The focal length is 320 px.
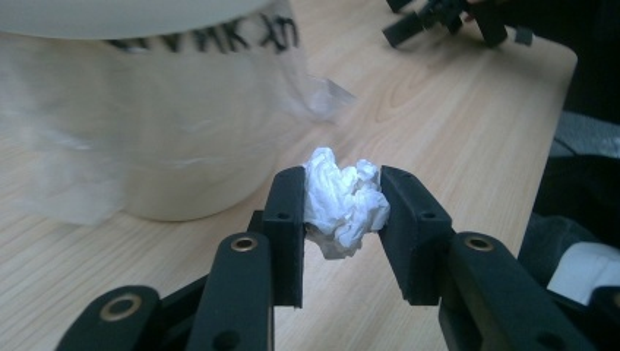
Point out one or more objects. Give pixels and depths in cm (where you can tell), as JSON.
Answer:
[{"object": "clear plastic liner", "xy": [88, 146]}, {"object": "crumpled white paper ball", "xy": [344, 201], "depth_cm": 9.3}]

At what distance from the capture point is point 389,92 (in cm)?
30.8

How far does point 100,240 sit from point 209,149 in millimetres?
103

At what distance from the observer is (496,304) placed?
0.171ft

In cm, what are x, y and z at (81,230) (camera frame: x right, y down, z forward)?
(-13.7, 3.3, 18.9)

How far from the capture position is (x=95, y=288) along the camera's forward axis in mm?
168

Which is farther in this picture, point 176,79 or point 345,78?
point 345,78

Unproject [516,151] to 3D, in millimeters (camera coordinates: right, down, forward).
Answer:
(179, -20, 270)

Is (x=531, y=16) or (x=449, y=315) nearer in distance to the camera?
(x=449, y=315)

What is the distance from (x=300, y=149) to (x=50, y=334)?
0.181 meters

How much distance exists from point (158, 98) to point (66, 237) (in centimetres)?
12.7

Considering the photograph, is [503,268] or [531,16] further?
[531,16]

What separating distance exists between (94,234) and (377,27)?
14.64 inches

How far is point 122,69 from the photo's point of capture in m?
0.110

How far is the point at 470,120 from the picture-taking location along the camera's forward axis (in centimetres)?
29.1

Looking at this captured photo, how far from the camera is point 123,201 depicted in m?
0.176

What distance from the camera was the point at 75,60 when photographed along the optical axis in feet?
0.351

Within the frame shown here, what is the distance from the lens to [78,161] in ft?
0.504
